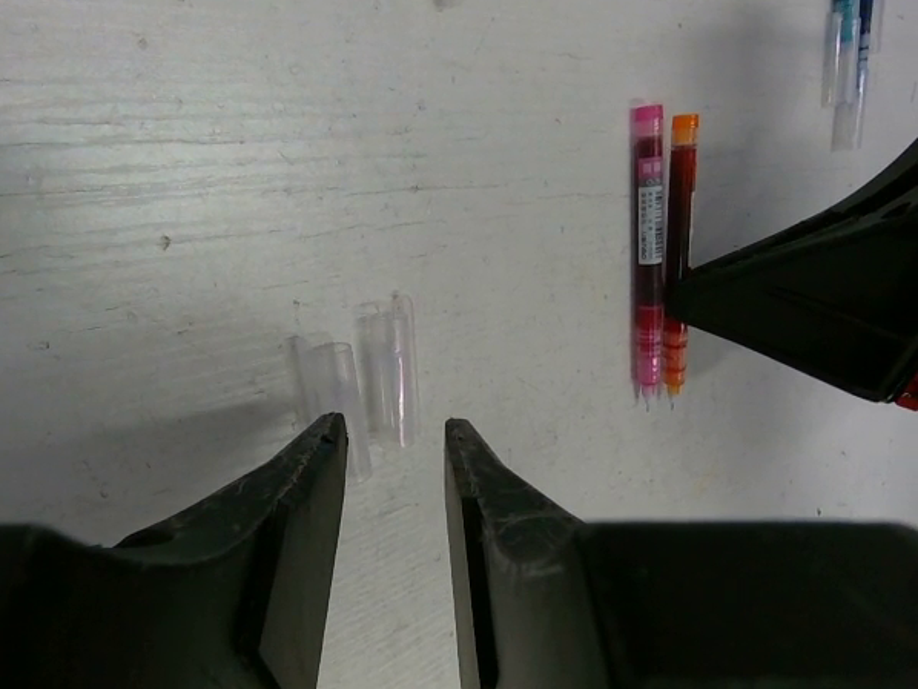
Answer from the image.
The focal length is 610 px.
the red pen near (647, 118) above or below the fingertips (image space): above
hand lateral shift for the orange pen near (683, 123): right: 105 millimetres
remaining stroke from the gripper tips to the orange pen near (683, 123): 131 millimetres
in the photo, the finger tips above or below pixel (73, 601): above
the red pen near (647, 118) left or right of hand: right
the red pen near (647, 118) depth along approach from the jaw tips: 131 millimetres
